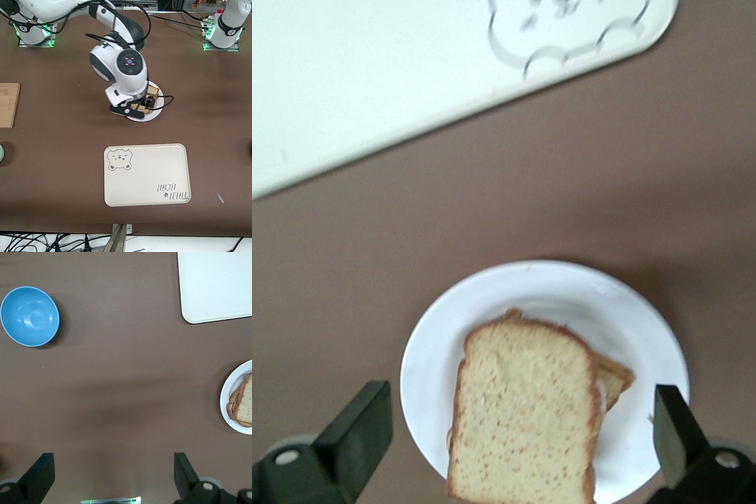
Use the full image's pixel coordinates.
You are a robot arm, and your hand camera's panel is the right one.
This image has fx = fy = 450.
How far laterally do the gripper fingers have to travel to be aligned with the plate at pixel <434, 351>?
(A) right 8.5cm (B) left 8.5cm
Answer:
B
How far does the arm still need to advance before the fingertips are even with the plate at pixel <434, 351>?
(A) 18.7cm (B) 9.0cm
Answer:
A
